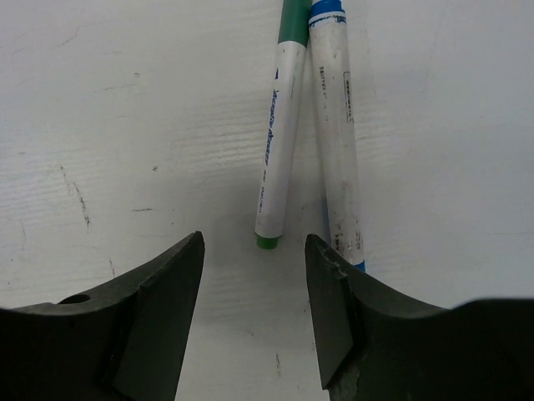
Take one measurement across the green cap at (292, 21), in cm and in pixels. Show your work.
Actual size ~ 1.1 cm
Edges: (281, 20), (307, 23)
Apparent size = sqrt((307 - 281)**2 + (23 - 20)**2) = 26 px
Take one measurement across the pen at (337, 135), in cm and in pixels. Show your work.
Actual size ~ 1.5 cm
Edges: (318, 137), (354, 134)
Apparent size = sqrt((354 - 318)**2 + (137 - 134)**2) = 36 px
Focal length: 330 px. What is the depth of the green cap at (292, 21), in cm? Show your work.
Depth = focal length * actual size / apparent size = 330 * 1.1 / 26 = 14.0 cm
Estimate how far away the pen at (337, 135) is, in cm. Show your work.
Depth = focal length * actual size / apparent size = 330 * 1.5 / 36 = 13.8 cm
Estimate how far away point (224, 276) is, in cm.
17.1
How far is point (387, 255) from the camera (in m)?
0.162
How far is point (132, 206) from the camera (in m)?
0.167
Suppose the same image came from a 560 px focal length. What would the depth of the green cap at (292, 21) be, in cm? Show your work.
Depth = focal length * actual size / apparent size = 560 * 1.1 / 26 = 23.7 cm
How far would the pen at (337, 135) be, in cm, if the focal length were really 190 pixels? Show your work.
Depth = focal length * actual size / apparent size = 190 * 1.5 / 36 = 7.9 cm
